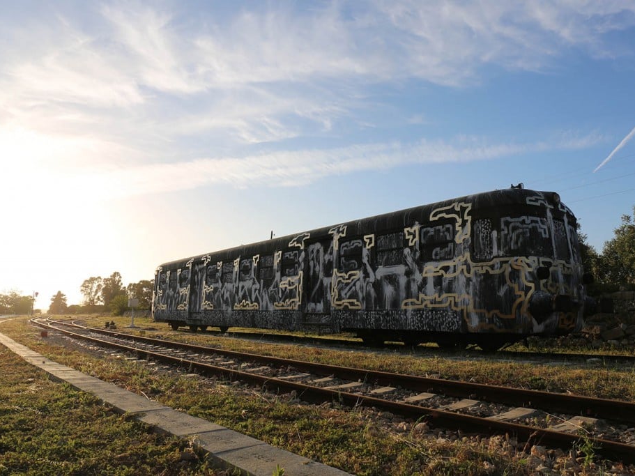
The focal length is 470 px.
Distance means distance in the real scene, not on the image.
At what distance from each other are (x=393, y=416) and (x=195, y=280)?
15.8m

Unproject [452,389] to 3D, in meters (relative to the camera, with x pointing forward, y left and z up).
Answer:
(6.46, -1.86, -2.09)

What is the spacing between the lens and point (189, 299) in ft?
67.2

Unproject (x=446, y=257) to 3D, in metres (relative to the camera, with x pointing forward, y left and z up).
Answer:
(9.99, -2.76, -0.42)

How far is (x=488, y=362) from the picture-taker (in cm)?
856

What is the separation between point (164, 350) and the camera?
41.8 ft

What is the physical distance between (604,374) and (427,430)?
3673 mm

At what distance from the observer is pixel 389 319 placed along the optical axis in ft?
36.0

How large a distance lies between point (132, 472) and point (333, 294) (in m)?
9.15

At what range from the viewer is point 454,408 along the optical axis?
5737 millimetres

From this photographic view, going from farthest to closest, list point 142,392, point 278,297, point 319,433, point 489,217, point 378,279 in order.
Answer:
1. point 278,297
2. point 378,279
3. point 489,217
4. point 142,392
5. point 319,433

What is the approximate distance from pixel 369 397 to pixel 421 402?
0.73m

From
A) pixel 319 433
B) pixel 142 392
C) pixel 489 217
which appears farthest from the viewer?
pixel 489 217

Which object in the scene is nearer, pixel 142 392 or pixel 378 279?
pixel 142 392

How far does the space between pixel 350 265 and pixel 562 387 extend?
21.4ft

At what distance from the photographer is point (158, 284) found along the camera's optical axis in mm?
23988

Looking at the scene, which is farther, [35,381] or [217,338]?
[217,338]

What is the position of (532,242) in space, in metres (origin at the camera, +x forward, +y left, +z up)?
(9.15, -4.22, -0.10)

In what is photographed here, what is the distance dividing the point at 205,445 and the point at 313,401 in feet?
8.24

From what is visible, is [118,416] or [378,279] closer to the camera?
[118,416]

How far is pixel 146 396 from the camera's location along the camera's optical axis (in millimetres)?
6405

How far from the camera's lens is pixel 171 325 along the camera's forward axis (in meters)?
25.1

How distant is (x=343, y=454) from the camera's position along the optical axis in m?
3.93
